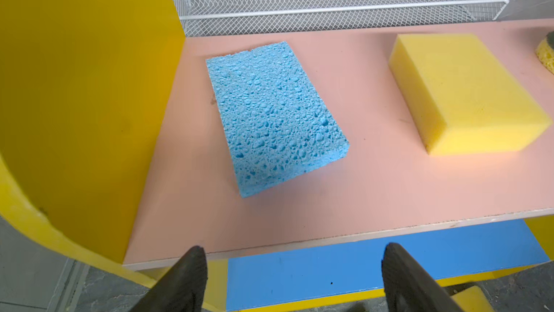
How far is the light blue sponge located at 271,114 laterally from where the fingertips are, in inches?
left by 0.7
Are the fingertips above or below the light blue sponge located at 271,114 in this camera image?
below
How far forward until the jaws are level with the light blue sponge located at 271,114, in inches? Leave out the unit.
3.8
